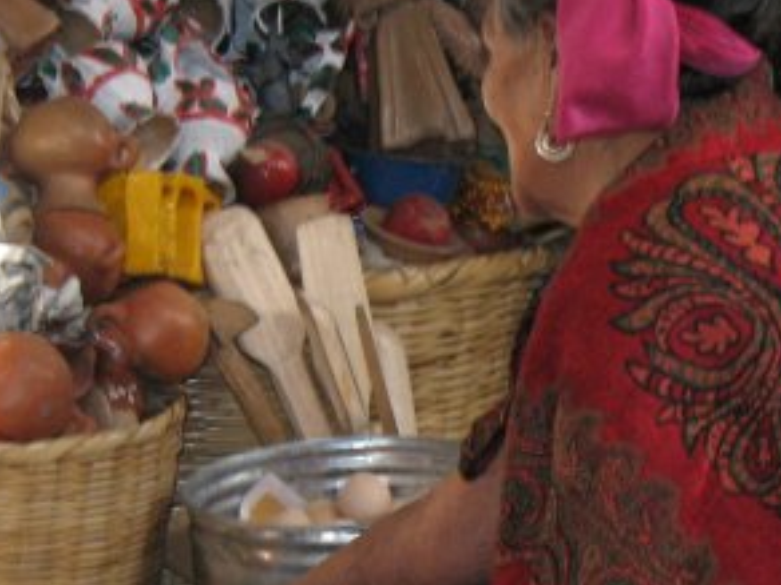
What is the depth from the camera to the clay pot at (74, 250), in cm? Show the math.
Opposite edges: (89, 209), (89, 302)
Physical size across the line of sight ~ 14.6 cm
Size in pixels = 302 - 209 = 93 px
Focal length ~ 2590 px
Depth = focal length * physical size / size in pixels = 2590 * 14.6 / 93 = 406.6 cm
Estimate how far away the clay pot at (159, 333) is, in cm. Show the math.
Opposite edges: (92, 325), (212, 325)
Physical size across the line of sight ~ 19.1 cm
Size in pixels = 212 - 92 = 120 px
Depth = focal length * physical size / size in pixels = 2590 * 19.1 / 120 = 412.2 cm
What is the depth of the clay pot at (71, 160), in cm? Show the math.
Opposite edges: (6, 153), (135, 153)
Physical size across the line of sight ~ 21.0 cm
Size in pixels = 135 - 6 = 129 px
Depth = focal length * physical size / size in pixels = 2590 * 21.0 / 129 = 421.6 cm
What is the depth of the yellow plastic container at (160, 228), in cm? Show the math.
Opposite edges: (102, 203), (220, 203)
Physical size across the line of sight ~ 19.5 cm
Size in pixels = 220 - 102 = 118 px
Depth = focal length * physical size / size in pixels = 2590 * 19.5 / 118 = 428.0 cm
